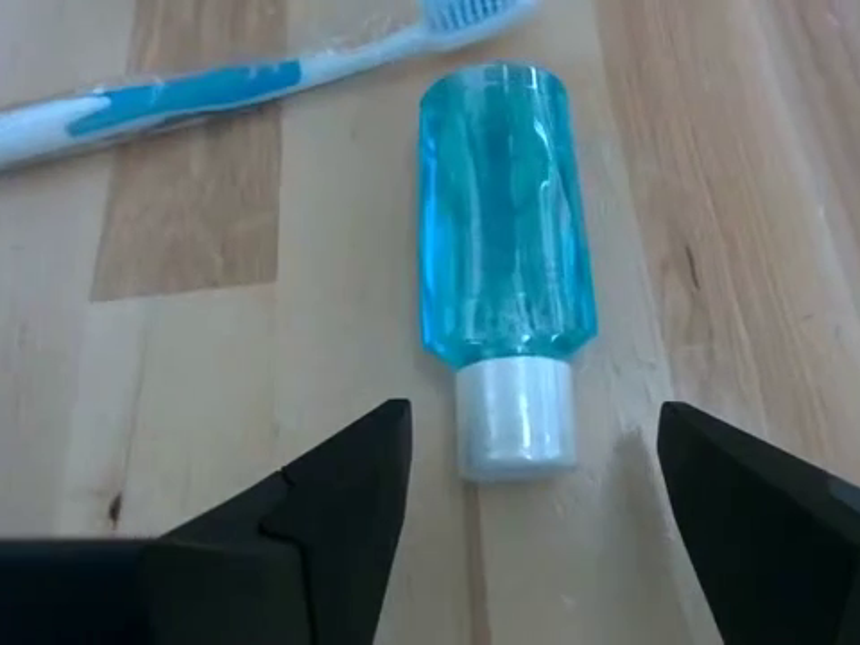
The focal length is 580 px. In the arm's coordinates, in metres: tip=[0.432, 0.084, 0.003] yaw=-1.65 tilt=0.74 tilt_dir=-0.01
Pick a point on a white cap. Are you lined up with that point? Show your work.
White cap: at (516, 418)
Going straight down, the gripper lands at: (537, 423)
Gap right in the picture ≈ -0.003 m
Gap up in the picture ≈ 0.000 m
Picture right, in the arm's axes = (cos(yaw), sin(yaw)) = (cos(-1.65), sin(-1.65)) = (-0.079, -0.997)
Picture up, in the arm's axes = (-sin(yaw), cos(yaw)) = (0.997, -0.079)
Move = gap right · picture right + gap up · picture up = -0.003 · (-0.079, -0.997) + 0.000 · (0.997, -0.079) = (0.000, 0.003) m
New position = tip + move = (0.432, 0.084) + (0.000, 0.003) = (0.432, 0.087) m
Length of the move = √(0.000² + 0.003²) = 0.003 m
Lined up (within 0.02 m)? 0.003 < 0.02, so yes
